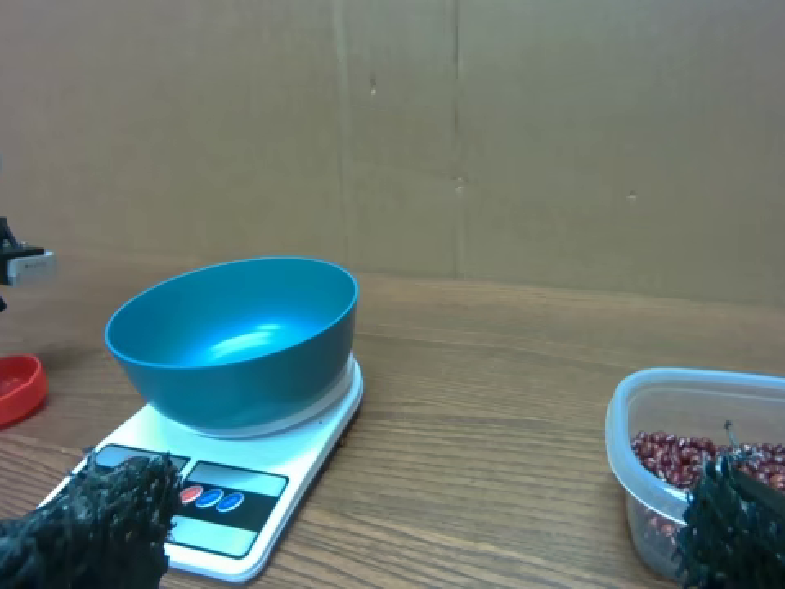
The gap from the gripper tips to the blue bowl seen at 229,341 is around 37.9 cm.
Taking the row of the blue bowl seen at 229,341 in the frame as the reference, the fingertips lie below it.
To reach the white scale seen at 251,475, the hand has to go left.
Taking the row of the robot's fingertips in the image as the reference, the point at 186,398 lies above it.
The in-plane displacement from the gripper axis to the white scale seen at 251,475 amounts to 11.7 cm to the left and 17.0 cm down.
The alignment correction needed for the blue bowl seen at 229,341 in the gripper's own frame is 17.2 cm to the left and 14.5 cm down.
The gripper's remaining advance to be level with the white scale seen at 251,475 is 18.0 cm.
